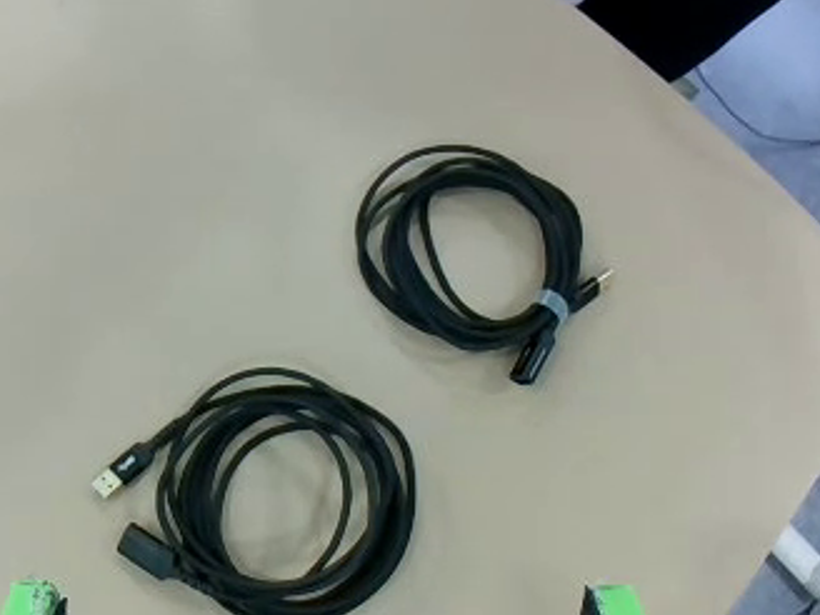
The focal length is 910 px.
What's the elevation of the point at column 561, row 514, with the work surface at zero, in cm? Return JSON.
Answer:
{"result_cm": 0.0}
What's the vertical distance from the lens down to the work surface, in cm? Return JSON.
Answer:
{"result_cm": 47.4}
